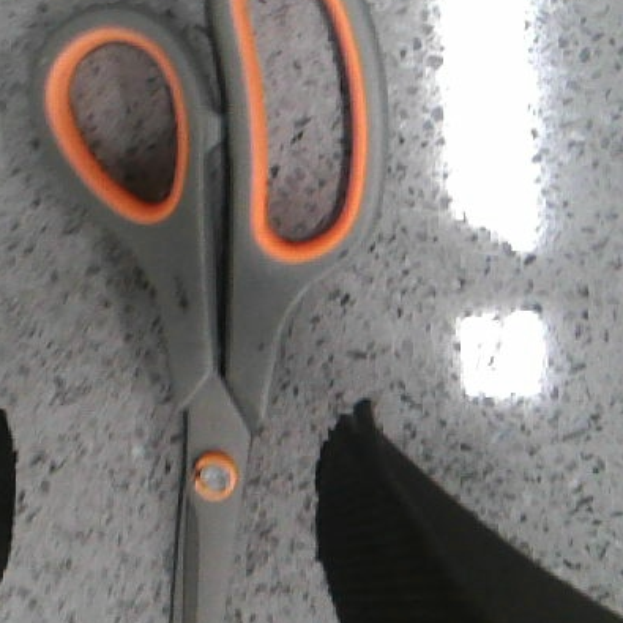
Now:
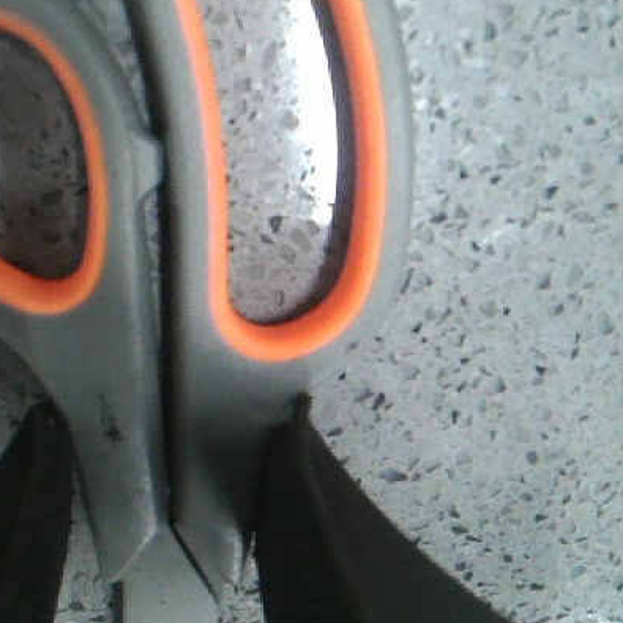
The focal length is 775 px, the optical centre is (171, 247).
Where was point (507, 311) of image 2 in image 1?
[435, 238]
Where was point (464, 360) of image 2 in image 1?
[405, 272]
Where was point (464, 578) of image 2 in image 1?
[410, 436]
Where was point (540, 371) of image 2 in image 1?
[461, 282]
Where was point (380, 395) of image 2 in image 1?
[346, 294]
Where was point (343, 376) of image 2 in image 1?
[320, 280]
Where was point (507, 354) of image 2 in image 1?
[436, 268]
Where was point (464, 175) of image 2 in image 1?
[401, 142]
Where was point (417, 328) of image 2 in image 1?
[372, 248]
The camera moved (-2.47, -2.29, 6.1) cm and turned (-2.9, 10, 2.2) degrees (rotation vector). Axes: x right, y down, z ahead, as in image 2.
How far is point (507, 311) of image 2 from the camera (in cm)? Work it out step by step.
Same point in image 1: (435, 238)
Lens distortion: small
With the camera's turn undone = (435, 238) rotated by (2.9, -10, -2.2) degrees = (290, 193)
Disparity in x = 290 − 507 = -217 px
Pixels from centre = 290 − 171 = 119 px
Depth = (focal length × move right − pixels from centre × move ahead) ÷ disparity = (775 × (-2.47) − 119 × 6.1) ÷ (-217) = (-1914.25 − 725.9) ÷ (-217) = -2640.15 ÷ (-217) = 12.2 cm
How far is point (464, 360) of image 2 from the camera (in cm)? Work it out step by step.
Same point in image 1: (405, 272)
Lens distortion: small
With the camera's turn undone = (405, 272) rotated by (2.9, -10, -2.2) degrees = (263, 226)
Disparity in x = 263 − 464 = -201 px
Pixels from centre = 263 − 171 = 92 px
Depth = (focal length × move right − pixels from centre × move ahead) ÷ disparity = (775 × (-2.47) − 92 × 6.1) ÷ (-201) = (-1914.25 − 561.2) ÷ (-201) = -2475.45 ÷ (-201) = 12.3 cm
